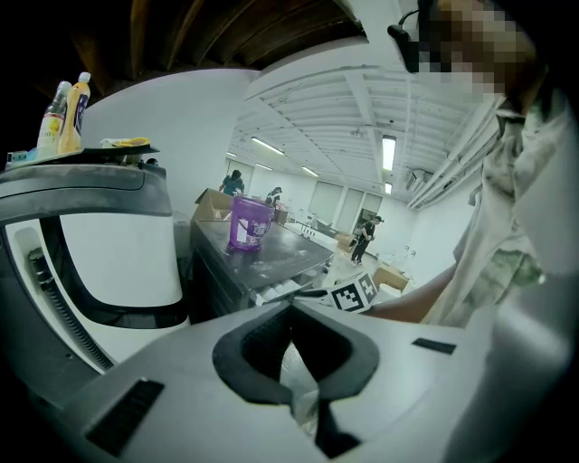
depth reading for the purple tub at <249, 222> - 46 cm.
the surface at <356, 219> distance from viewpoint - 465 cm.
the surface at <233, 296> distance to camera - 36 cm.
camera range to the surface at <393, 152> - 173 cm.
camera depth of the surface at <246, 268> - 39 cm.
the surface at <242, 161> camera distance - 496 cm.
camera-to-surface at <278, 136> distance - 345 cm.
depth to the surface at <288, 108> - 209 cm.
